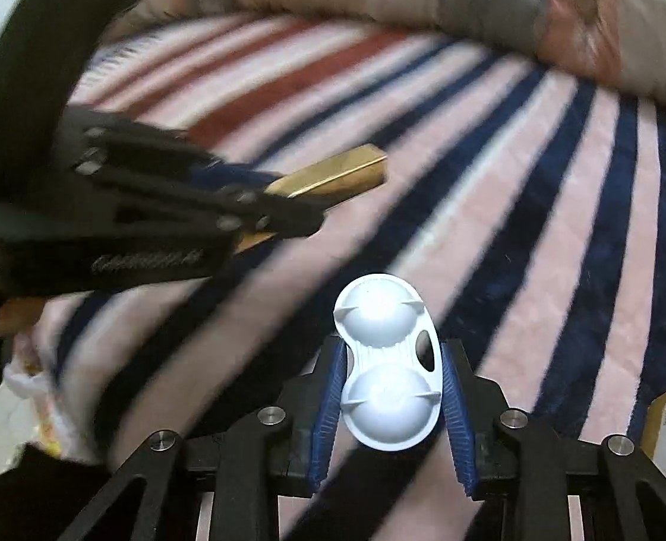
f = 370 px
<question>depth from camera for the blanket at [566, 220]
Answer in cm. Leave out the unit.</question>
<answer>25.0</answer>
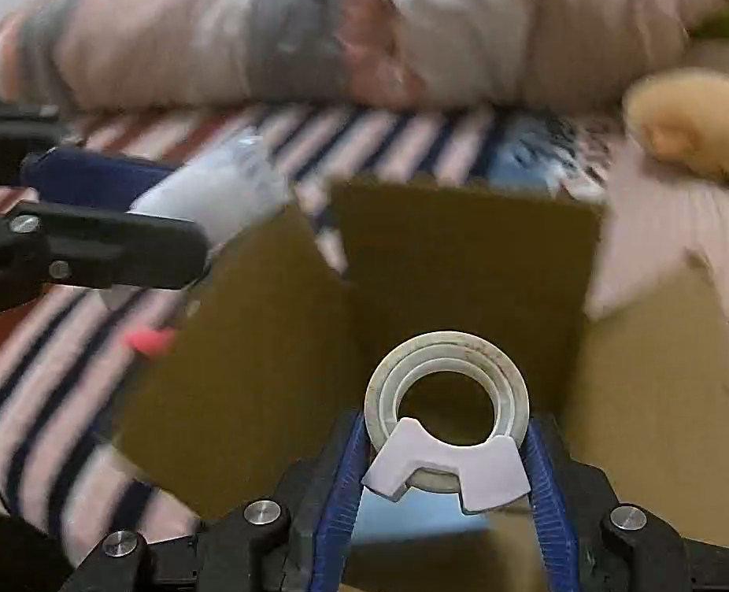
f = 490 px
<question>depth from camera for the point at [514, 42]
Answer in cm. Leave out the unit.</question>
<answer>51.4</answer>
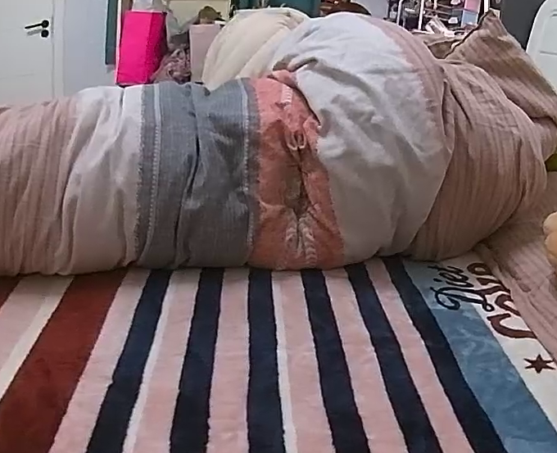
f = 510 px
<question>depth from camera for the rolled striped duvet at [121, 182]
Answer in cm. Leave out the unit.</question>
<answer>60.3</answer>
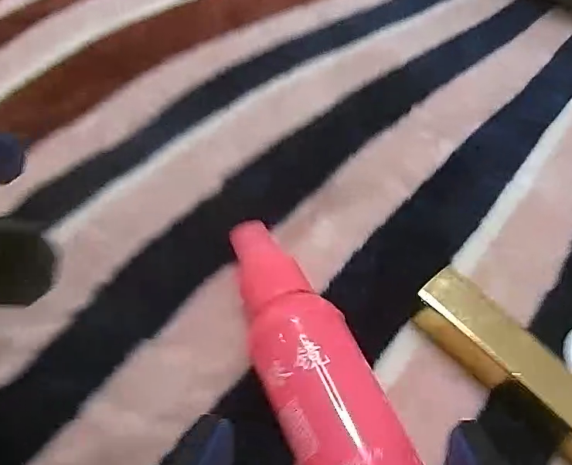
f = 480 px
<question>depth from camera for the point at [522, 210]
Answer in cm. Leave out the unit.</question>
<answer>20.4</answer>
